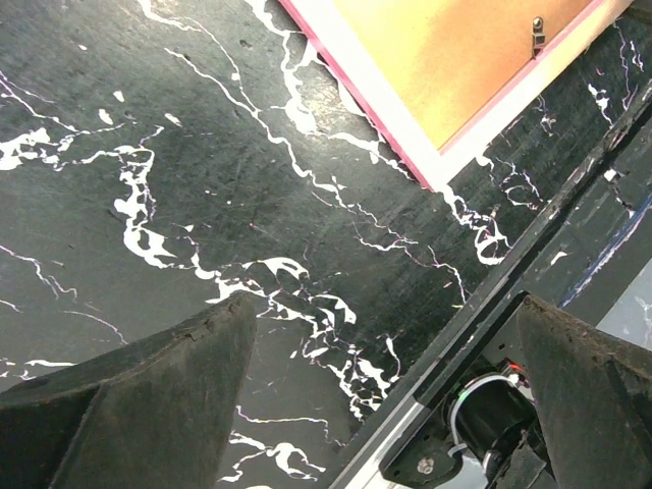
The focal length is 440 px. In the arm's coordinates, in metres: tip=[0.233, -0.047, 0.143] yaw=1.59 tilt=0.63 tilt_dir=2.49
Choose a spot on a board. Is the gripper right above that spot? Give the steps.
Board: at (433, 63)
Where the gripper would land: (296, 202)
Gap right in the image ≈ 0.080 m
Gap up in the image ≈ 0.074 m
Image right, in the arm's axes = (cos(yaw), sin(yaw)) = (cos(1.59), sin(1.59)) = (-0.019, 1.000)
Image up, in the arm's axes = (-sin(yaw), cos(yaw)) = (-1.000, -0.019)
Move = gap right * image right + gap up * image up = 0.080 * (-0.019, 1.000) + 0.074 * (-1.000, -0.019) = (-0.076, 0.079) m
Goal = tip + move = (0.233, -0.047) + (-0.076, 0.079) = (0.157, 0.032) m
Distance to move = sqrt((-0.076)^2 + 0.079^2) = 0.110 m
Lined up (within 0.02 m)? 0.110 >= 0.02, so no
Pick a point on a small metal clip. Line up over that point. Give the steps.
Small metal clip: at (538, 38)
Where the gripper would land: (296, 202)
Gap right in the image ≈ 0.153 m
Gap up in the image ≈ 0.090 m
Image right, in the arm's axes = (cos(yaw), sin(yaw)) = (cos(1.59), sin(1.59)) = (-0.019, 1.000)
Image up, in the arm's axes = (-sin(yaw), cos(yaw)) = (-1.000, -0.019)
Move = gap right * image right + gap up * image up = 0.153 * (-0.019, 1.000) + 0.090 * (-1.000, -0.019) = (-0.093, 0.151) m
Goal = tip + move = (0.233, -0.047) + (-0.093, 0.151) = (0.140, 0.104) m
Distance to move = sqrt((-0.093)^2 + 0.151^2) = 0.177 m
Lined up before moving (within 0.02 m)? 0.177 >= 0.02, so no
